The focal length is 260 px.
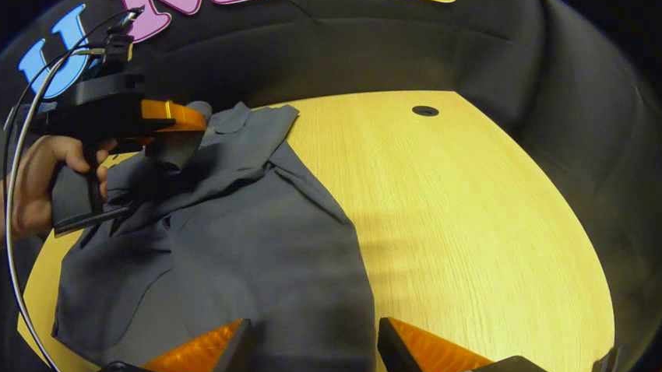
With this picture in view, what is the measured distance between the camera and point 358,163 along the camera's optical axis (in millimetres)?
347

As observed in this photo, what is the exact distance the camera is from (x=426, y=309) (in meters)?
0.18

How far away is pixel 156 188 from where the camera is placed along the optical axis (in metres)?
0.34

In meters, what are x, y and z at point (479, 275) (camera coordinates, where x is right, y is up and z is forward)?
(0.143, -0.088, 0.192)

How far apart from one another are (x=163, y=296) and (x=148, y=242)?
0.10 metres

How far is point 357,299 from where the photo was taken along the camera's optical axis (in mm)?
191

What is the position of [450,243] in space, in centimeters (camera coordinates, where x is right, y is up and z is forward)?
(12.2, -6.2, 22.5)

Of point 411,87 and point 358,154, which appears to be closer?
point 358,154

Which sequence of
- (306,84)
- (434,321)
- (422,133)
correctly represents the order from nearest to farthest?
1. (434,321)
2. (422,133)
3. (306,84)

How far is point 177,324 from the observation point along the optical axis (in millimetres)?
177

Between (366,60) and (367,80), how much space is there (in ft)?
0.21

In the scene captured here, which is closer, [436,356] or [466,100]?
[436,356]

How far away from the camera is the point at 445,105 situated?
483 millimetres

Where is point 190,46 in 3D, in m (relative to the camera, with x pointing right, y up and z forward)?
(-0.272, 0.343, 0.379)

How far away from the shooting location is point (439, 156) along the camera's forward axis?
0.34m

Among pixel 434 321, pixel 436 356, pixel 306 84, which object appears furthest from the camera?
pixel 306 84

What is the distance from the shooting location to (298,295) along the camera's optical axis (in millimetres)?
199

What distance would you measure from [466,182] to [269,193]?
25.8 cm

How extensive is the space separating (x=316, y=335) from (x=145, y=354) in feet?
0.61

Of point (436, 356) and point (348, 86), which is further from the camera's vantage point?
point (348, 86)

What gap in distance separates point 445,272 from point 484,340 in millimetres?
83

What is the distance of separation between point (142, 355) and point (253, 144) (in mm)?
359

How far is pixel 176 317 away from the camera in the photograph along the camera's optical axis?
183 millimetres
